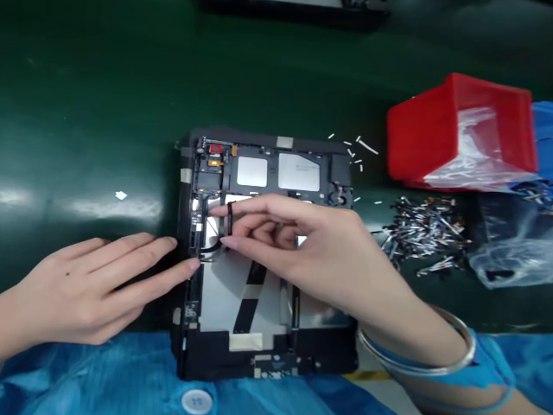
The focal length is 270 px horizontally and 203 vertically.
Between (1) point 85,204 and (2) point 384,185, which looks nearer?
(1) point 85,204

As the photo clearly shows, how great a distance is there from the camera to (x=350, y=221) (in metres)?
0.180

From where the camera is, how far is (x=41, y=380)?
0.558 feet

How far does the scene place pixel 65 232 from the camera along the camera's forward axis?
0.615ft

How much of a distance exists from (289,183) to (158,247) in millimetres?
138

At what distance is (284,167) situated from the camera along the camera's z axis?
25.4 centimetres

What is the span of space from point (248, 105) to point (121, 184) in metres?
0.183

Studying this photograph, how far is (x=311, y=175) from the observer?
0.269 m

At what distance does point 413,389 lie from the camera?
28.0 centimetres

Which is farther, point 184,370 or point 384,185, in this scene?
point 384,185

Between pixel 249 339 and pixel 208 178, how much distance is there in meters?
0.167

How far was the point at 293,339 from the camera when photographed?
23.7cm

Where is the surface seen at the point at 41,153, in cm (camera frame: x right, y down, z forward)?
(-20.0, -6.5, 18.2)

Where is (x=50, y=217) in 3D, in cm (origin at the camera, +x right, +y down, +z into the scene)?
(-18.5, 1.3, 18.1)

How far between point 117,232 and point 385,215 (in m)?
0.311

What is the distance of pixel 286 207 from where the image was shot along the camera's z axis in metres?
0.182

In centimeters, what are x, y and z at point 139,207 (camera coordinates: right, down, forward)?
(-12.1, 0.1, 22.9)

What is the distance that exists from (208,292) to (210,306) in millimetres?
14

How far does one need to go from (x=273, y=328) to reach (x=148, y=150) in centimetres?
23.1

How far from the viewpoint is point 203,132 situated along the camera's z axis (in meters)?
0.216
